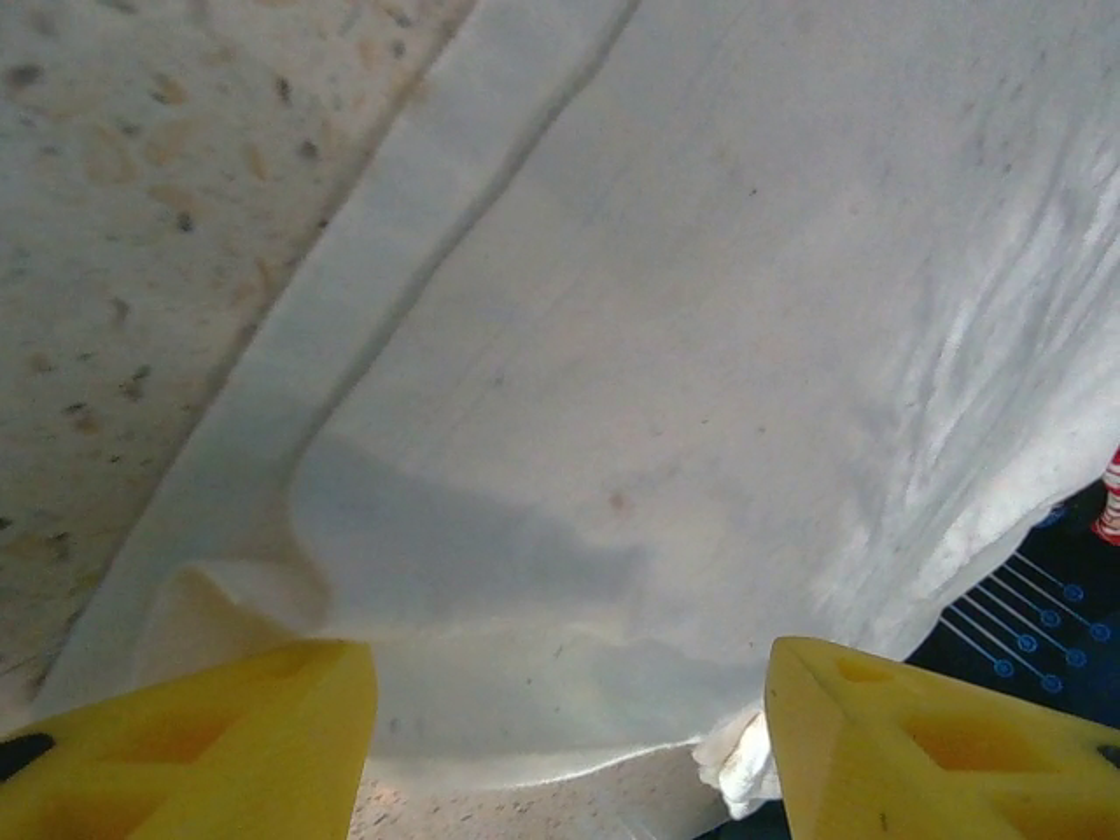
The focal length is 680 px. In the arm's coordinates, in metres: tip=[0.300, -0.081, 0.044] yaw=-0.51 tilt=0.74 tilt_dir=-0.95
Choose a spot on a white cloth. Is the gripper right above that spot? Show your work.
White cloth: pixel (700, 350)
Spot straight below the gripper: (434, 511)
Offset right in the picture: about 0.061 m
Offset up in the picture: about 0.004 m
Picture right, in the arm's axes = (cos(yaw), sin(yaw)) = (cos(-0.51), sin(-0.51)) = (0.873, -0.488)
Picture up, in the arm's axes = (-sin(yaw), cos(yaw)) = (0.488, 0.873)
Move = offset right * picture right + offset up * picture up = 0.061 * (0.873, -0.488) + 0.004 * (0.488, 0.873) = (0.055, -0.026) m
Goal = tip + move = (0.300, -0.081) + (0.055, -0.026) = (0.355, -0.107) m
Length of the move = sqrt(0.055^2 + (-0.026)^2) = 0.061 m
Lined up (within 0.02 m)? 0.061 >= 0.02, so no
